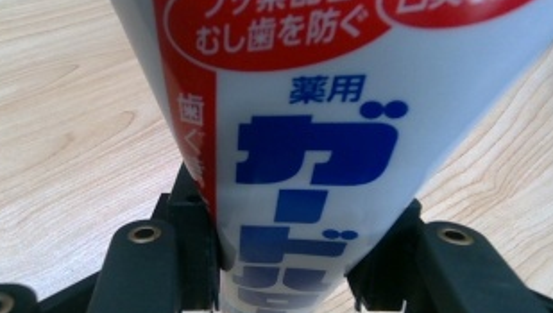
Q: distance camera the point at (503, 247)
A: 241 millimeters, roughly.
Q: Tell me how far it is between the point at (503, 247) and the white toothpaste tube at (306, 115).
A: Somewhere around 237 millimeters.
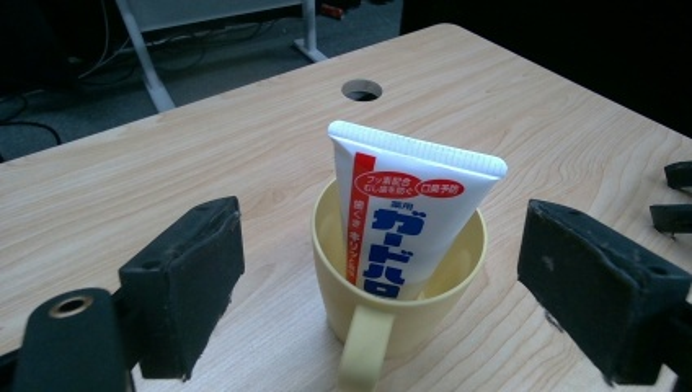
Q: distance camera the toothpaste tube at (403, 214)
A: 137 millimeters, roughly.
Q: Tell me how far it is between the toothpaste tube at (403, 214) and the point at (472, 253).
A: Somewhere around 63 millimeters.
